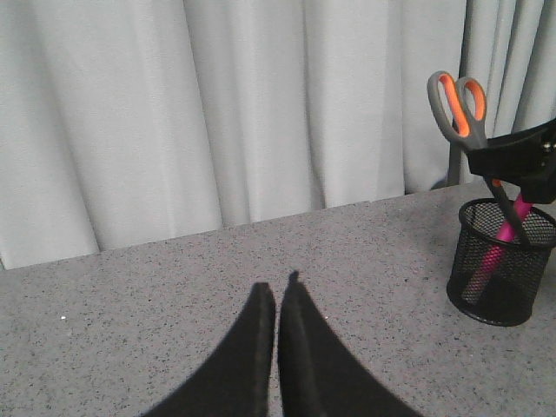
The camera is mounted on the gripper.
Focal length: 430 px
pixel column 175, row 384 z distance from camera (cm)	36.9
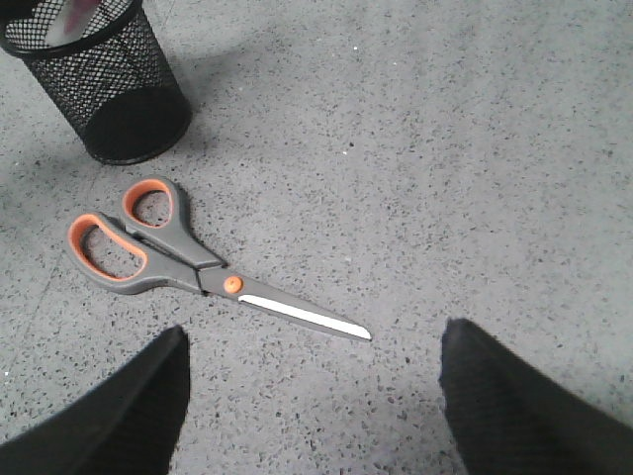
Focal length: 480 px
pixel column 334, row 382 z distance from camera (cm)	23.7
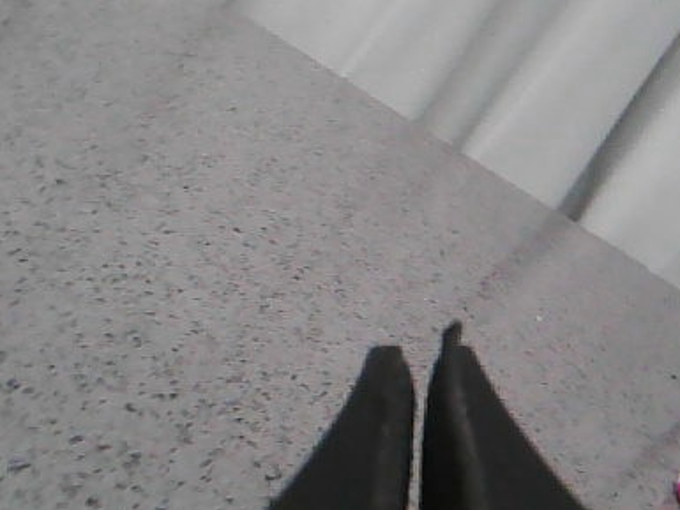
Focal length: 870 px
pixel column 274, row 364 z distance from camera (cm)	30.7
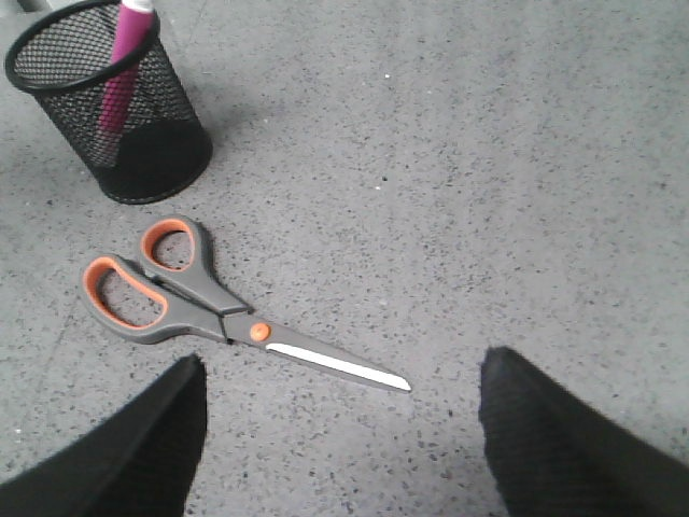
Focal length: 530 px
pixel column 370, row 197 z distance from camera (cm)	32.5
